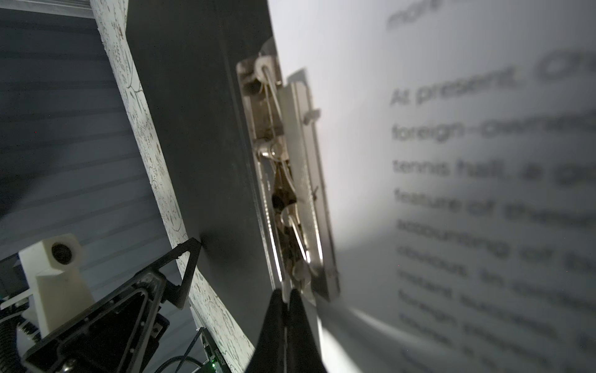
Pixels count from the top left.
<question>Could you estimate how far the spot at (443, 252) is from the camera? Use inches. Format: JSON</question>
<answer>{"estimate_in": 1.9}</answer>
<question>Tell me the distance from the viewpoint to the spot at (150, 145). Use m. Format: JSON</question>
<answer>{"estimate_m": 0.359}</answer>
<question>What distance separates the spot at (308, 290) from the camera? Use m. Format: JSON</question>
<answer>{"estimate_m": 0.091}</answer>
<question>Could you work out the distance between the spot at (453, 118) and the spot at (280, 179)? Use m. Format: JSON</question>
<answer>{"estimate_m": 0.060}</answer>
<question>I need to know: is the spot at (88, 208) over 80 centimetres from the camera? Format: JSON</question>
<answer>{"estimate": false}</answer>
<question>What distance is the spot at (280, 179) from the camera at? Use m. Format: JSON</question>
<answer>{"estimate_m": 0.088}</answer>
